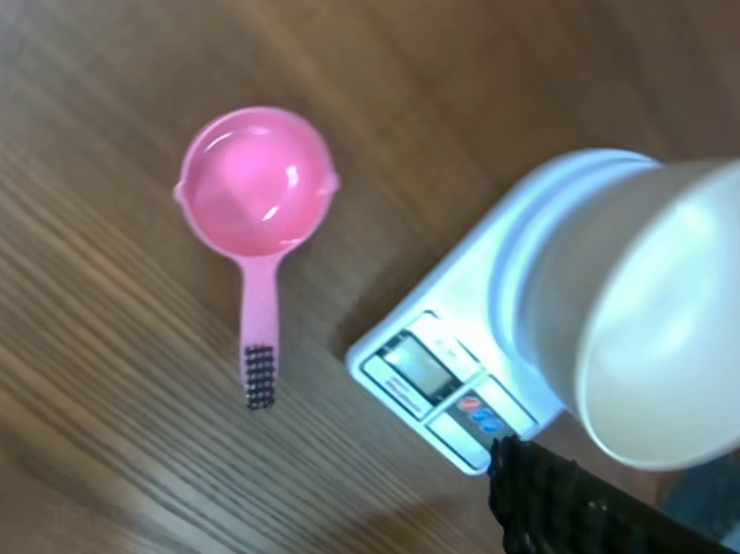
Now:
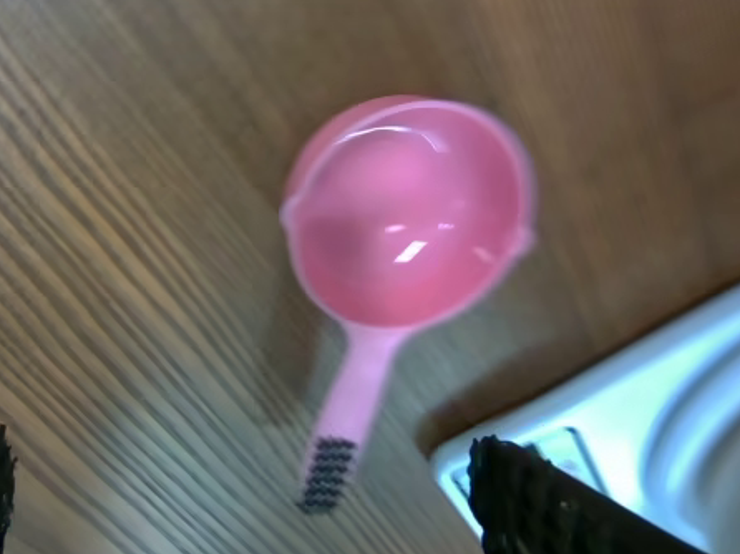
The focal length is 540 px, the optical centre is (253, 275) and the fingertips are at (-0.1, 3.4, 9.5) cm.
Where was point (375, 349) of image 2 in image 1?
[263, 272]
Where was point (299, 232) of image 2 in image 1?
[189, 204]
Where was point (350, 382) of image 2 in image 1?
[252, 300]
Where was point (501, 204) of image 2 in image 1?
[315, 163]
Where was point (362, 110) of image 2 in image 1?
[210, 123]
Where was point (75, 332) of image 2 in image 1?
[67, 313]
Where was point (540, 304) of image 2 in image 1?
[383, 230]
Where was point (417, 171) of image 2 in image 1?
[263, 153]
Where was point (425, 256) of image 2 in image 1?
[284, 205]
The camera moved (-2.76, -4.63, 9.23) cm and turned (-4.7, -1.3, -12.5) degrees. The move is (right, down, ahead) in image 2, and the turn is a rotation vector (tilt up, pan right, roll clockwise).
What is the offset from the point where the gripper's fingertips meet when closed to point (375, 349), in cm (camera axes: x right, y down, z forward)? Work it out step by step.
Match in image 1: (263, 272)
Lens distortion: small
Corrected for the turn = (263, 272) rotated by (4.7, 1.3, 12.5) degrees = (280, 232)
Parallax in y = 232 − 349 = -117 px
Pixels from centre = 232 − 275 = -43 px
Depth = (focal length × move down − pixels from centre × move ahead) / parallax = (540 × (-4.63) − (-43) × 9.23) / (-117) = (-2500.2 − (-396.89)) / (-117) = -2103.31 / (-117) = 18.0 cm
Right of the camera = (x − centre x) × depth / focal length = (375 − 253) × 18.0 / 540 = 4.1 cm
Down from the camera = (y − centre y) × depth / focal length = (349 − 275) × 18.0 / 540 = 2.5 cm
Offset = (right, down, depth) − fingertips = (4.1, 2.5, 18.0) − (-0.1, 3.4, 9.5) = (4.2, -0.9, 8.5) cm
If I closed now, would that point be between the fingertips? no
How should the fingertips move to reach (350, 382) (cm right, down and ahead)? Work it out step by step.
Match in image 1: (252, 300)
Lens distortion: small
Corrected for the turn = (252, 300) rotated by (4.7, 1.3, 12.5) degrees = (264, 257)
Parallax in y = 257 − 382 = -125 px
Pixels from centre = 257 − 275 = -18 px
Depth = (focal length × move down − pixels from centre × move ahead) / parallax = (540 × (-4.63) − (-18) × 9.23) / (-125) = (-2500.2 − (-166.14)) / (-125) = -2334.06 / (-125) = 18.7 cm
Right of the camera = (x − centre x) × depth / focal length = (350 − 253) × 18.7 / 540 = 3.4 cm
Down from the camera = (y − centre y) × depth / focal length = (382 − 275) × 18.7 / 540 = 3.7 cm
Offset = (right, down, depth) − fingertips = (3.4, 3.7, 18.7) − (-0.1, 3.4, 9.5) = (3.5, 0.3, 9.2) cm
If I closed now, would that point be between the fingertips? no
